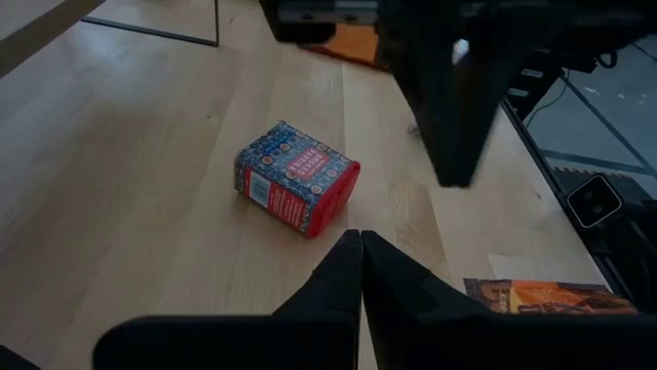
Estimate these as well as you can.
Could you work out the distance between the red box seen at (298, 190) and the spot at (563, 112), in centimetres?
278.9 cm.

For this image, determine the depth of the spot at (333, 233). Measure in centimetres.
27.8 cm.

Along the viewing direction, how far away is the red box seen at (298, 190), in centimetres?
24.0 cm.

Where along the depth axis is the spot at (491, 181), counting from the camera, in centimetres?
37.0 cm.

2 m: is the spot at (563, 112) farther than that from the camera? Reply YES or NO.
YES.

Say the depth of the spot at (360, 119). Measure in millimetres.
399 mm.

